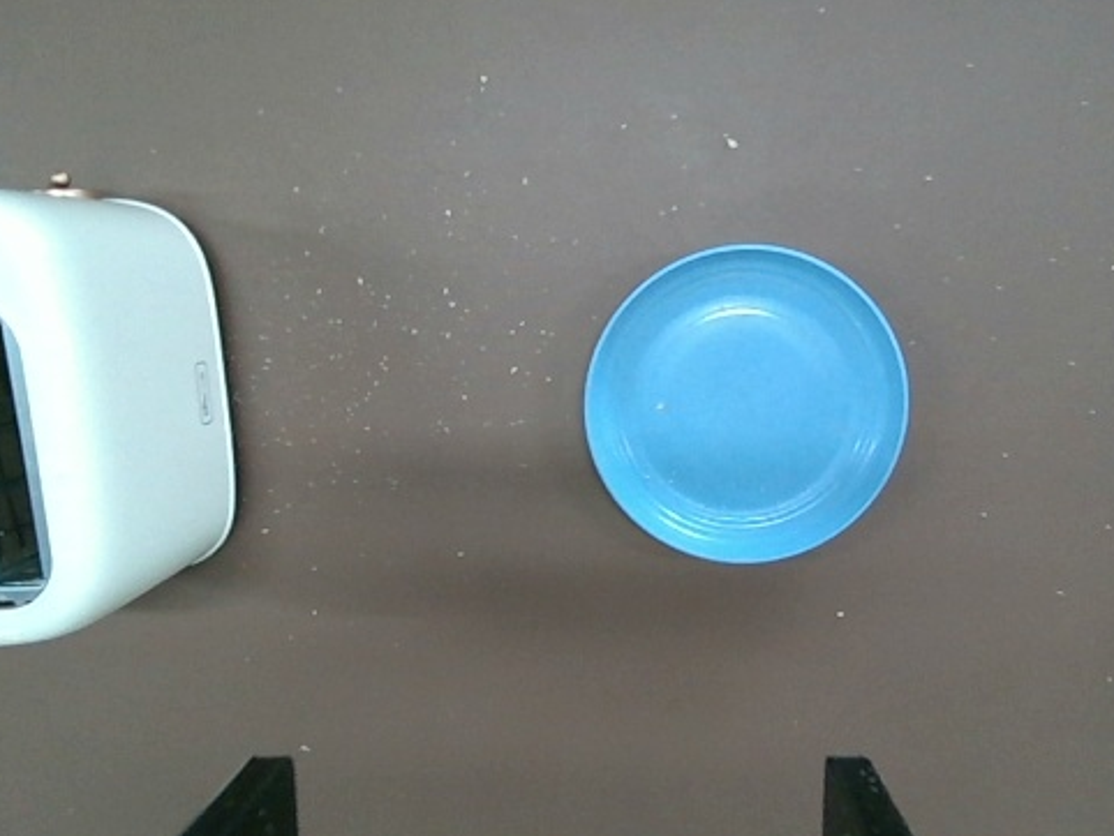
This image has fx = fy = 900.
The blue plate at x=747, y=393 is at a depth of 22 inches.
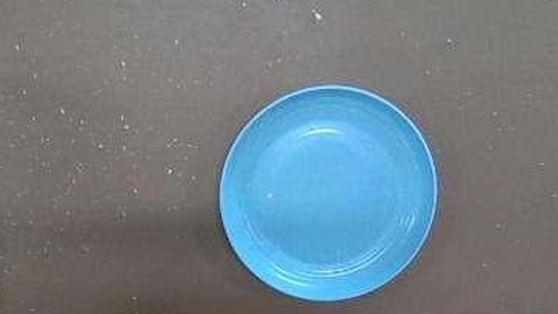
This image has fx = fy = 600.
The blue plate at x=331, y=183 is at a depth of 22 inches.
